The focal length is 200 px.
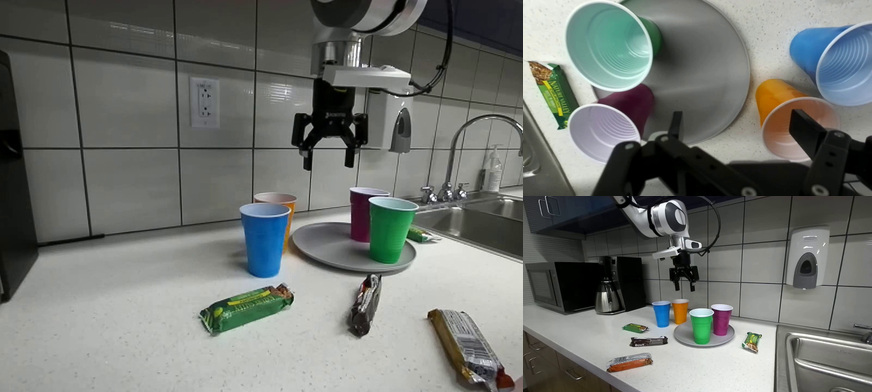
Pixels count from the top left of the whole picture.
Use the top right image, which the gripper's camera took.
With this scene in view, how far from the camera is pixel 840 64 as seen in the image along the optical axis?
0.927 feet

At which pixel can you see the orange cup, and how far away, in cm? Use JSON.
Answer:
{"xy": [773, 95], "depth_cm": 26.3}

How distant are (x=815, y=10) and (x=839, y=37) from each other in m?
0.122

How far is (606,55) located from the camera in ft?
0.804

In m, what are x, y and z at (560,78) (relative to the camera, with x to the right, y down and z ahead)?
(-0.234, -0.033, 0.339)

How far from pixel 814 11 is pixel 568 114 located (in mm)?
436

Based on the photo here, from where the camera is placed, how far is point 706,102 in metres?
0.352

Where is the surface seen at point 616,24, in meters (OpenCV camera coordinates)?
(-0.103, -0.092, 0.249)

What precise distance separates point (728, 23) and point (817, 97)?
199mm

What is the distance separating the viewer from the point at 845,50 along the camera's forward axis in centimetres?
27.2

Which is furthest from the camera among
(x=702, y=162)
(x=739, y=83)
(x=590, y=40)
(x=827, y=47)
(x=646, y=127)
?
(x=646, y=127)

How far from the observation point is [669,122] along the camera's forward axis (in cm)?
37.1

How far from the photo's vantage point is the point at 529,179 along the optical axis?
44.8cm

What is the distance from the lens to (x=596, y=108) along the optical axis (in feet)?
0.863

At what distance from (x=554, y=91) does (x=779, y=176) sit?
15.02 inches

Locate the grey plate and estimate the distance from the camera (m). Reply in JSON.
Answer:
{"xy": [708, 67], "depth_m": 0.328}

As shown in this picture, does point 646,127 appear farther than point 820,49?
Yes

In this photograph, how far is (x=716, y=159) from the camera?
9.1cm

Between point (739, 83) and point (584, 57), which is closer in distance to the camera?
point (584, 57)
